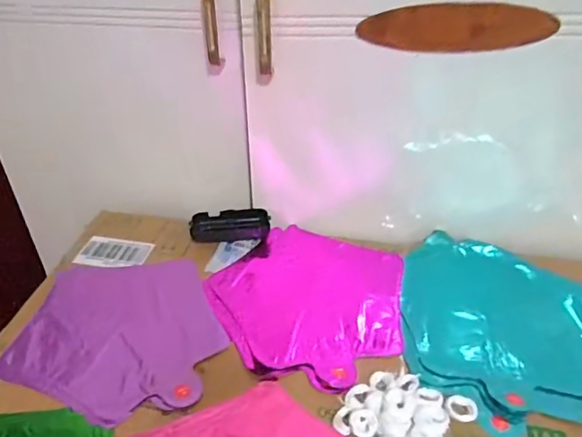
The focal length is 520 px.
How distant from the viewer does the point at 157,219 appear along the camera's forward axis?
76.0 cm

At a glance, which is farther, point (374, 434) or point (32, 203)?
point (32, 203)

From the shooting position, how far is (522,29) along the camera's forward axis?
22.24 inches

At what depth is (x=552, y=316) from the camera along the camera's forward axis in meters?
0.605

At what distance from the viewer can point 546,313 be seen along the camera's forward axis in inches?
23.89

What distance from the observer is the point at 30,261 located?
0.967 meters

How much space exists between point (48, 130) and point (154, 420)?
530 mm

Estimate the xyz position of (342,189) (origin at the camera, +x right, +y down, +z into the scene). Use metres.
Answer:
(0.069, -0.039, 0.733)

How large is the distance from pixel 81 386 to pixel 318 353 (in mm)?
253

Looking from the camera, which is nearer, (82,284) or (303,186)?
(82,284)

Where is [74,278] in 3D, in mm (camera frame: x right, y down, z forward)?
(-291, 80, 666)

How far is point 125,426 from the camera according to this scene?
1.563ft

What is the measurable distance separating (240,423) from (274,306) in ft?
0.532

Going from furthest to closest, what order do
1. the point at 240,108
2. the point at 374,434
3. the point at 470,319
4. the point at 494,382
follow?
the point at 240,108, the point at 470,319, the point at 494,382, the point at 374,434

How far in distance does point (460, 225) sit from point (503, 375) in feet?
0.770

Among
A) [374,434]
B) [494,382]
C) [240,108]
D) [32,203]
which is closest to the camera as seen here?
[374,434]

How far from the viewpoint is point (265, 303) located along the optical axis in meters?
0.621

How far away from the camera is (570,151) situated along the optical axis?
640mm

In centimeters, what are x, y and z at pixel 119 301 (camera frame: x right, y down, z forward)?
(-21.3, 10.3, 61.8)

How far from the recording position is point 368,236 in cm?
75.1

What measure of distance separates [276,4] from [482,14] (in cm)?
29.5

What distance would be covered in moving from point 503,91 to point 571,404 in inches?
13.44

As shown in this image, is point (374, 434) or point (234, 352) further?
point (234, 352)
